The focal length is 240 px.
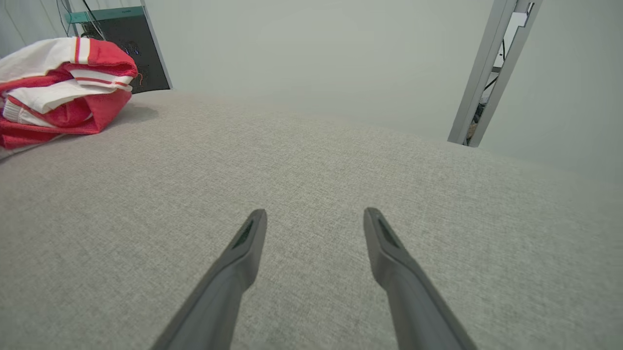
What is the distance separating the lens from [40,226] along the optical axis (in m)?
0.164

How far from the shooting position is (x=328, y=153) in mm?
236

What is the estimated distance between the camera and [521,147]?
483 millimetres

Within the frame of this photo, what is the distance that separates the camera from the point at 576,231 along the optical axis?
0.510 feet

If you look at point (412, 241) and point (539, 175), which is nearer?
point (412, 241)

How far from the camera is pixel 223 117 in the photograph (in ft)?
1.058

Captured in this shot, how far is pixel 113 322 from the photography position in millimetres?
111

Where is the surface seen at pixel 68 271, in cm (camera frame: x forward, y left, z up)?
(13.3, 14.0, -4.6)

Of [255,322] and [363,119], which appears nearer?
[255,322]

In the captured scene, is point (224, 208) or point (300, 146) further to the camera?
point (300, 146)

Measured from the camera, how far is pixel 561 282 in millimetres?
126

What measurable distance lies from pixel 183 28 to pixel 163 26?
0.106 m

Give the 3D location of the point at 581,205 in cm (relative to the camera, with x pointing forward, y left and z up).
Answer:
(17.8, -21.0, -1.1)

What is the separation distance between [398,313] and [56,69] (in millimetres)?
417

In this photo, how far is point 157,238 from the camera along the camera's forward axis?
0.497 ft

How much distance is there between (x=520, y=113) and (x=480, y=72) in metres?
0.111

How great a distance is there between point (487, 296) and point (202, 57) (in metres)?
0.927

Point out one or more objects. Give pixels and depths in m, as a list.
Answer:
- grey post (491, 72): 0.446 m
- garment (64, 93): 0.259 m
